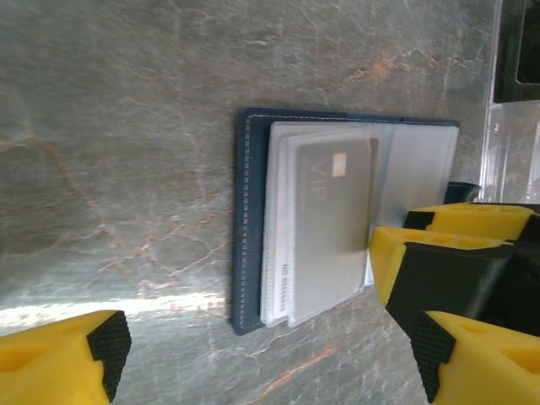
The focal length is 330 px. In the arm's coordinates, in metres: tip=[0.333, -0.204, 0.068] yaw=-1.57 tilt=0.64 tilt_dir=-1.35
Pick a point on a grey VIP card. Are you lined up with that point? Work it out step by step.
Grey VIP card: pixel (329, 219)
Going straight down, the gripper lands at: (191, 254)
Error right in the picture ≈ 0.066 m
Error up in the picture ≈ 0.003 m
Picture right, in the arm's axes = (cos(yaw), sin(yaw)) = (cos(-1.57), sin(-1.57)) = (0.001, -1.000)
Picture up, in the arm's axes = (-sin(yaw), cos(yaw)) = (1.000, 0.001)
Move = error right · picture right + error up · picture up = 0.066 · (0.001, -1.000) + 0.003 · (1.000, 0.001) = (0.003, -0.066) m
Target = tip + move = (0.333, -0.204) + (0.003, -0.066) = (0.336, -0.270) m
Distance to move = √(0.003² + (-0.066)²) = 0.066 m
Lined up (within 0.02 m)? 0.066 ≥ 0.02, so no
